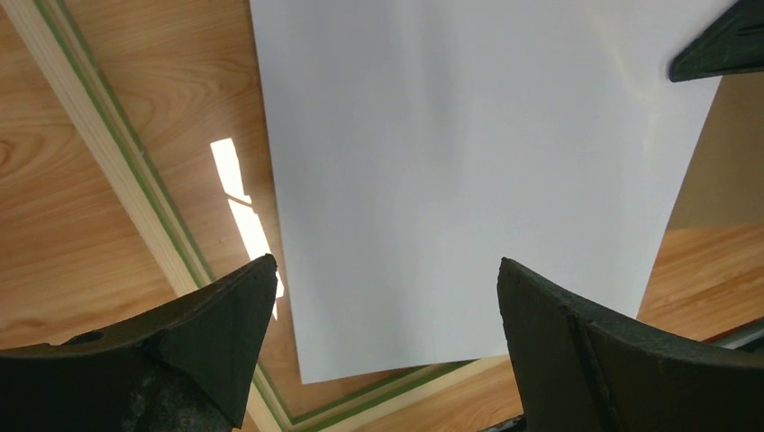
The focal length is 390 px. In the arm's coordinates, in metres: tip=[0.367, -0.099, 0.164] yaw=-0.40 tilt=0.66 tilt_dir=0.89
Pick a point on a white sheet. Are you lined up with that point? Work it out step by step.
White sheet: pixel (484, 123)
Spot straight below the gripper: (343, 191)
Gap right in the image: about 0.102 m
Gap up in the image: about 0.052 m
Image right, in the arm's axes = (cos(yaw), sin(yaw)) = (cos(-0.40), sin(-0.40)) = (0.921, -0.389)
Image up, in the arm's axes = (-sin(yaw), cos(yaw)) = (0.389, 0.921)
Move = gap right * image right + gap up * image up = 0.102 * (0.921, -0.389) + 0.052 * (0.389, 0.921) = (0.114, 0.008) m
New position = tip + move = (0.367, -0.099) + (0.114, 0.008) = (0.481, -0.091) m
Length of the move = sqrt(0.114^2 + 0.008^2) = 0.114 m
Lined up (within 0.02 m)? 0.114 >= 0.02, so no
